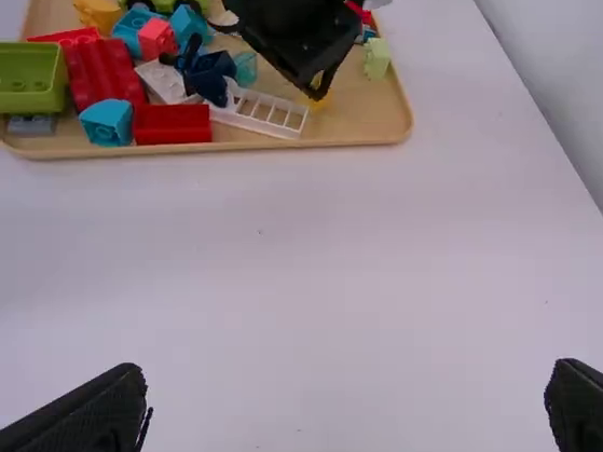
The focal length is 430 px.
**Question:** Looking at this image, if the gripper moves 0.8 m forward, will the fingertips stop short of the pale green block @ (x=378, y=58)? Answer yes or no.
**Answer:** no

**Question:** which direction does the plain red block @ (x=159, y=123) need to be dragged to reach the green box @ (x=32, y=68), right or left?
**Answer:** left

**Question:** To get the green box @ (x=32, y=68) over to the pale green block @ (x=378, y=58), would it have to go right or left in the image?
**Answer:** right

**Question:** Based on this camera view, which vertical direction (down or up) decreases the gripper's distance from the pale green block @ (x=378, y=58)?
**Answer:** up

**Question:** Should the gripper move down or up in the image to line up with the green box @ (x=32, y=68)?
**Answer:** up

